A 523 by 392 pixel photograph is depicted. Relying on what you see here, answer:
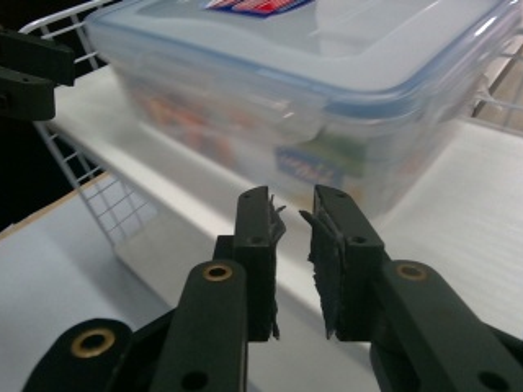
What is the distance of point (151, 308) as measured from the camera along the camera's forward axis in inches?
14.41

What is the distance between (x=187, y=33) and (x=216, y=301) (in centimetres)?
13.0

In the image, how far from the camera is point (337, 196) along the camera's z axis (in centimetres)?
9.6

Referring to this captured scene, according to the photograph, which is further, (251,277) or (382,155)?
(382,155)

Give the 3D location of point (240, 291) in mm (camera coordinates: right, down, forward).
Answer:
(-4, 17, 65)

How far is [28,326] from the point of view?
0.37 m

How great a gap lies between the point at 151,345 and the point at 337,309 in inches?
1.54

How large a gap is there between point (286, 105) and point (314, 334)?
0.25 metres

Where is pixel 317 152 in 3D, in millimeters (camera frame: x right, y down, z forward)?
(20, -15, 127)

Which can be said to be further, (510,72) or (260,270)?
(510,72)

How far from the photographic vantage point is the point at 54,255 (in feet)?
1.42

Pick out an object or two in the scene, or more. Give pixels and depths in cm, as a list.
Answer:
- label [309,167]: 13.6 cm

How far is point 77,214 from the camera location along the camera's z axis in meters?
0.48

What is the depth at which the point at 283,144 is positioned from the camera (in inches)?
5.33

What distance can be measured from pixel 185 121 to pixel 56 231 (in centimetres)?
37.4

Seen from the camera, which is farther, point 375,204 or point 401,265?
point 375,204

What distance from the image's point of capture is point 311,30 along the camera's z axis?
144 millimetres

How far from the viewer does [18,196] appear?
3.702 feet
